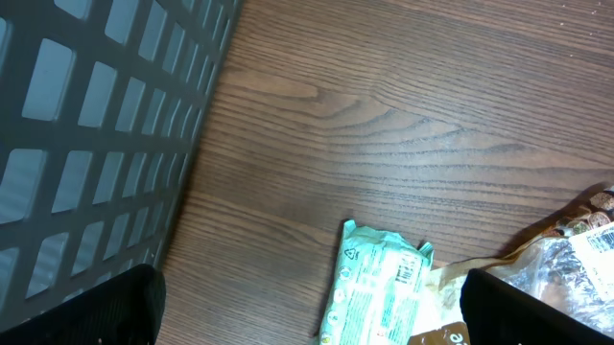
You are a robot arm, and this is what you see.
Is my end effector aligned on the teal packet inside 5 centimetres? No.
